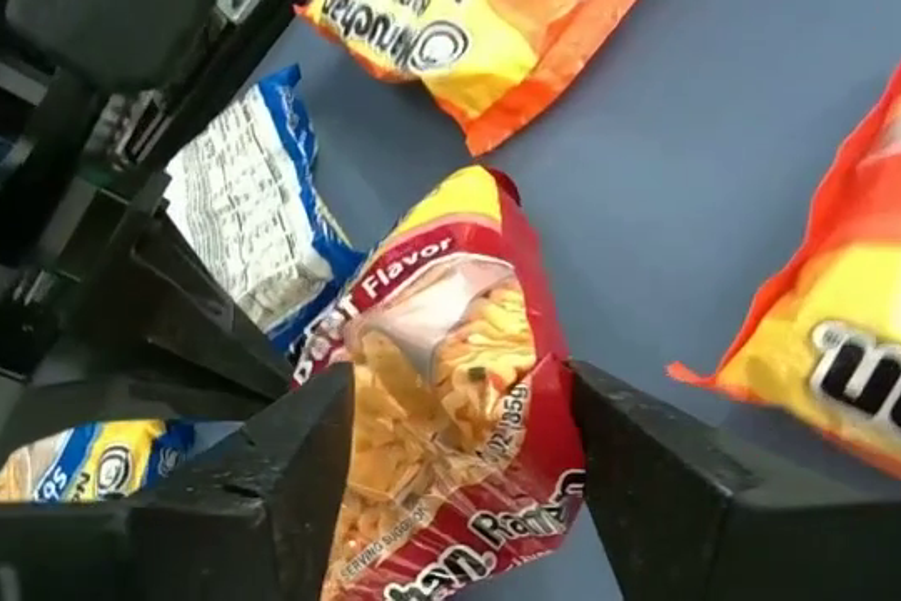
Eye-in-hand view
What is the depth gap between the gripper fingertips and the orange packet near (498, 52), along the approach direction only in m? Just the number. 0.092
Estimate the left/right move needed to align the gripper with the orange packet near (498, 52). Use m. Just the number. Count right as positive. +0.014
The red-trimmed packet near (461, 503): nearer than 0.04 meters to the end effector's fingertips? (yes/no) Yes.
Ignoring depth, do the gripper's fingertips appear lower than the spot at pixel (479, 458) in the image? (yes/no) No.
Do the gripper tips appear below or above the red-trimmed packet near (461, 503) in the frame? Above.
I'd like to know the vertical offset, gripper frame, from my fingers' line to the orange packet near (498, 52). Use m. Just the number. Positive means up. +0.068
